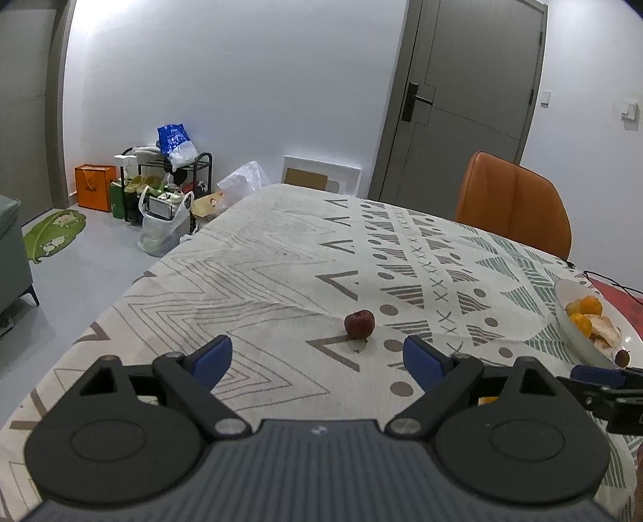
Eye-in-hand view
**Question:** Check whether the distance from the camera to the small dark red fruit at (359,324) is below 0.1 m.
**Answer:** no

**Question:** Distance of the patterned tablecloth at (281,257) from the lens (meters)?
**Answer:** I'd say 0.324 m.

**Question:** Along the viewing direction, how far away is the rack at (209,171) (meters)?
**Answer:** Maybe 1.750 m.

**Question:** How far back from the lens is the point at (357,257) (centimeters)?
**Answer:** Estimated at 35.0 cm.

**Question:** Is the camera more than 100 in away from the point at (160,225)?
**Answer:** no

